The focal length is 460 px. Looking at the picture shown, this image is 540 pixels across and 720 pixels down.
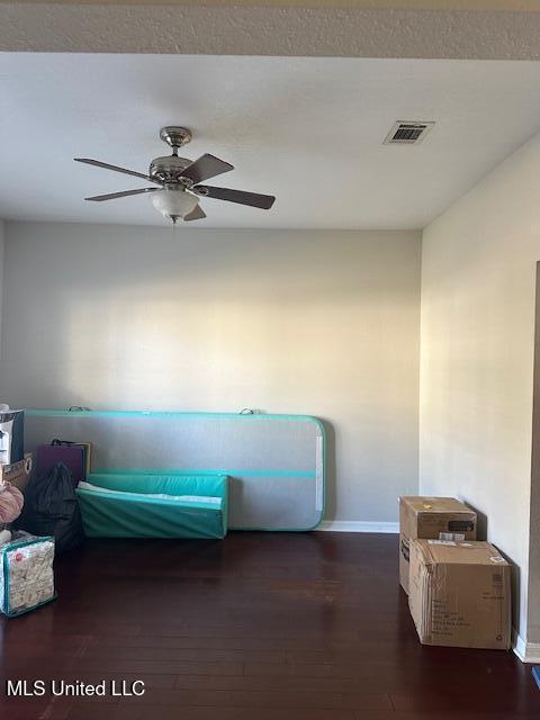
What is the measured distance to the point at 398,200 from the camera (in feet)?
10.7

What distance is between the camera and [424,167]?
2.67 m

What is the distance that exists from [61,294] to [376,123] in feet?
9.99

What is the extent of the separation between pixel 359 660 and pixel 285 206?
2862mm

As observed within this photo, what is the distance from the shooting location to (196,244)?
4.06 m

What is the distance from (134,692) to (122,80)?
2577 mm

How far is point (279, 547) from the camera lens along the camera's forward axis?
3637mm

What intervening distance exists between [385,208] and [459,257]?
0.66m

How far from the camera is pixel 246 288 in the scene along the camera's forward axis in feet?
13.3

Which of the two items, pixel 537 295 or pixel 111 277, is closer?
pixel 537 295

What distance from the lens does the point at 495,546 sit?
8.41ft

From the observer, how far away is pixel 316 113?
2.07 meters

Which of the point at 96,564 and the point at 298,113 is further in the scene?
the point at 96,564

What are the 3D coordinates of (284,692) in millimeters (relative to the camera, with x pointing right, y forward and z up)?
(62, 2051, -1471)

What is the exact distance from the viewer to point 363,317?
13.2 feet

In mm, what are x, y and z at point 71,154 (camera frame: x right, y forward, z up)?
(-1098, 2564, 1136)

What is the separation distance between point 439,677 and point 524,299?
1855 mm

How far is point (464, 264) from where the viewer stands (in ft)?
10.1

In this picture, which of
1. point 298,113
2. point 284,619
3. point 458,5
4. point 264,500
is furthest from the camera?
point 264,500

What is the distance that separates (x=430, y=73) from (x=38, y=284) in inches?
138

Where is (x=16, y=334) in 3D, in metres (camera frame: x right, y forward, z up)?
(-2.21, 4.04, 0.22)

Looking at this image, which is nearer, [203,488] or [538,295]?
[538,295]

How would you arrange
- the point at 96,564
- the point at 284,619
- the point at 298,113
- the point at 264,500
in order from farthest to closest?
the point at 264,500 → the point at 96,564 → the point at 284,619 → the point at 298,113
